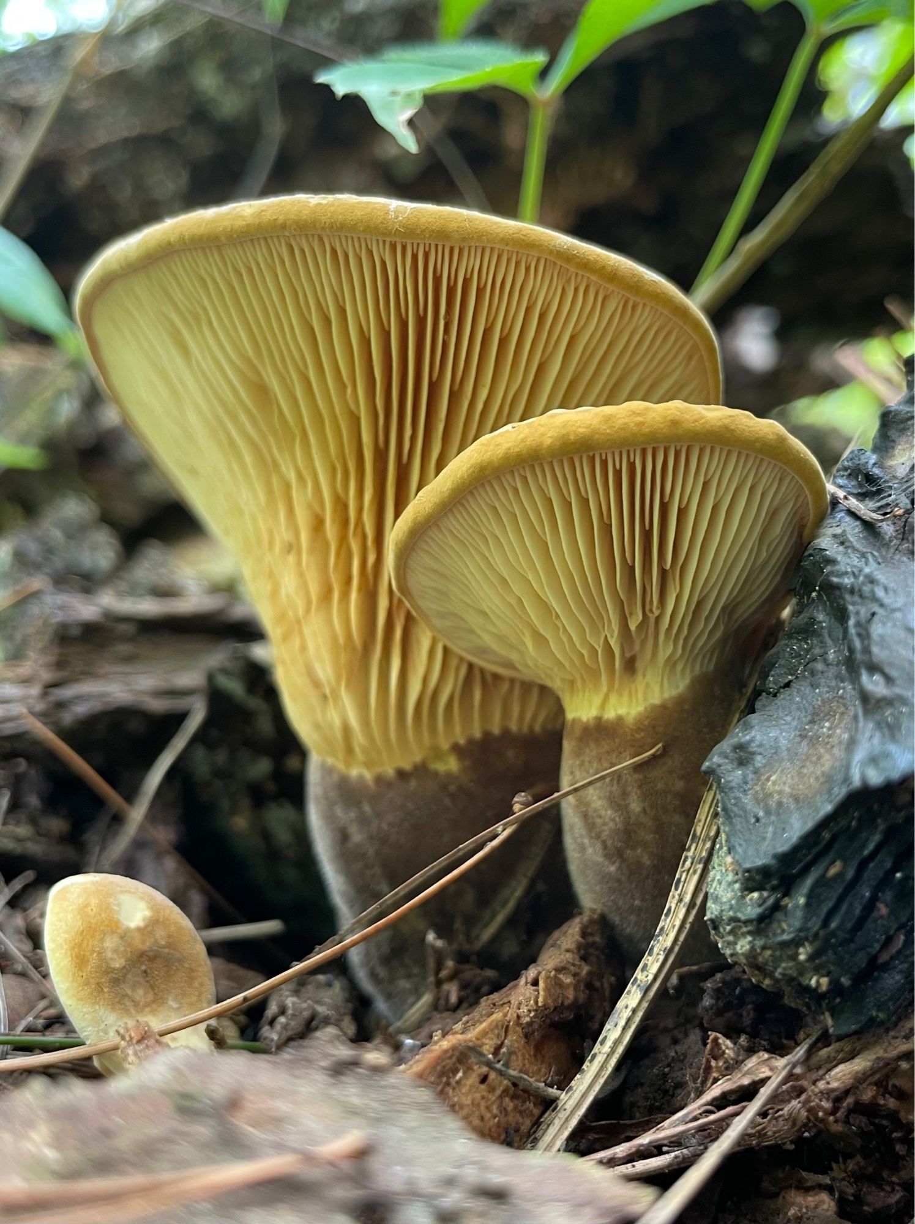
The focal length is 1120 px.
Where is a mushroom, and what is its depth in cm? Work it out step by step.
Pixel: (339, 453)
Edges: (339, 196), (418, 991)
Size in pixels = √((418 − 339)² + (991 − 196)²) = 799 px
Physical size ≈ 10.8 cm
Depth = focal length × physical size ÷ size in pixels = 1120 × 10.8 ÷ 799 = 15.1 cm
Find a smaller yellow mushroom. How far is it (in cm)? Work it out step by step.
Pixel: (125, 961)
Edges: (61, 880), (198, 1049)
Size in pixels = √((198 − 61)² + (1049 − 880)²) = 218 px
Physical size ≈ 2.4 cm
Depth = focal length × physical size ÷ size in pixels = 1120 × 2.4 ÷ 218 = 12.3 cm
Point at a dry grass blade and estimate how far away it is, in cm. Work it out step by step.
Pixel: (639, 984)
Edges: (554, 1149), (716, 797)
Size in pixels = √((716 − 554)² + (1149 − 797)²) = 387 px
Physical size ≈ 4.2 cm
Depth = focal length × physical size ÷ size in pixels = 1120 × 4.2 ÷ 387 = 12.2 cm
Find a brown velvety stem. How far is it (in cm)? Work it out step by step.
Pixel: (640, 805)
Edges: (628, 964), (701, 675)
Size in pixels = √((701 − 628)² + (964 − 675)²) = 298 px
Physical size ≈ 3.7 cm
Depth = focal length × physical size ÷ size in pixels = 1120 × 3.7 ÷ 298 = 13.9 cm
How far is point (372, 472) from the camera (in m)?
0.151
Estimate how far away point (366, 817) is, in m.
0.163
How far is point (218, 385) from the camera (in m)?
0.152
